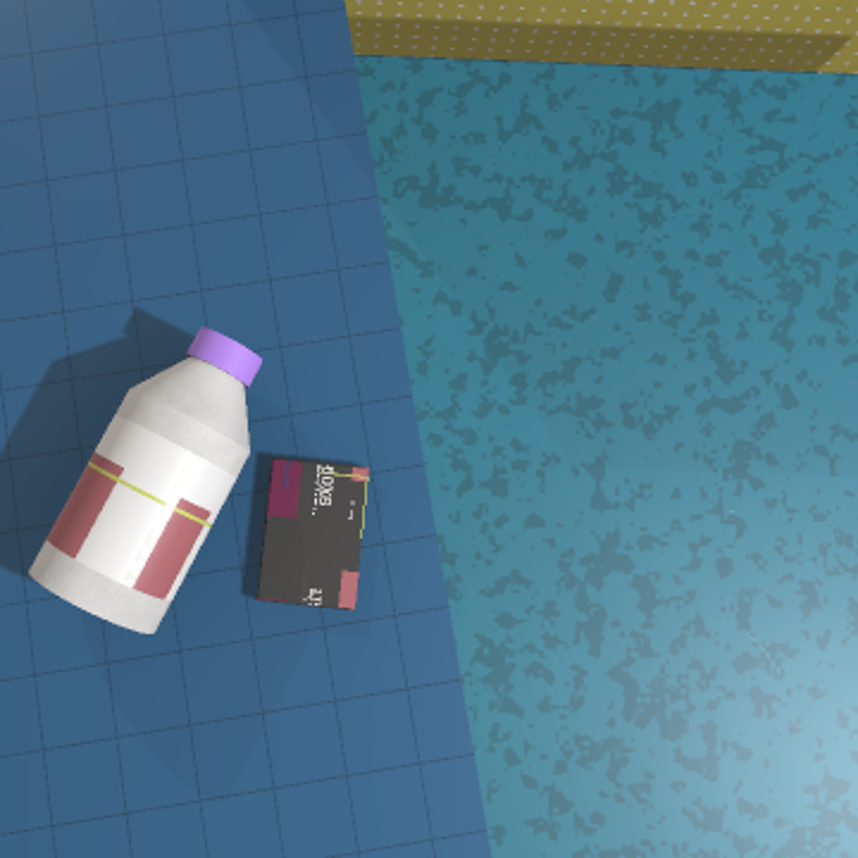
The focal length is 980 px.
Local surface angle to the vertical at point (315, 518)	90 deg
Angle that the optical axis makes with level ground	81 deg
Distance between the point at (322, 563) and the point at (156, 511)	3 in
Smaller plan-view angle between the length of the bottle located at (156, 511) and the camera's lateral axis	63 deg
